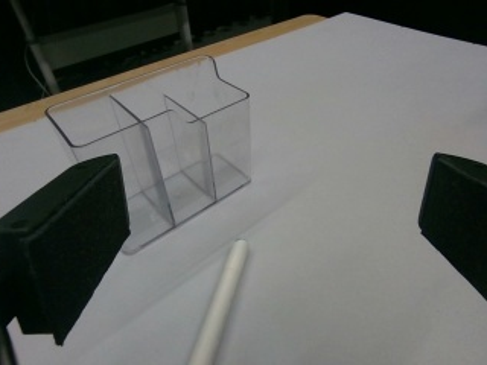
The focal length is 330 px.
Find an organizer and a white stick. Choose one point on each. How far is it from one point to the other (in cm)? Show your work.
Organizer: pixel (166, 119), depth ~ 20.7 cm
White stick: pixel (204, 350), depth ~ 19.2 cm
Gap across the image ~ 14.0 cm
Depth gap = 20.7 - 19.2 = 1.5 cm
Distance = sqrt(gap across the image**2 + depth gap**2) = sqrt(14.0**2 + 1.5**2) = 14.1 cm
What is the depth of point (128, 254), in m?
0.252
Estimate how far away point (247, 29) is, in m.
2.561
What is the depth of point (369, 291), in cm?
22.2
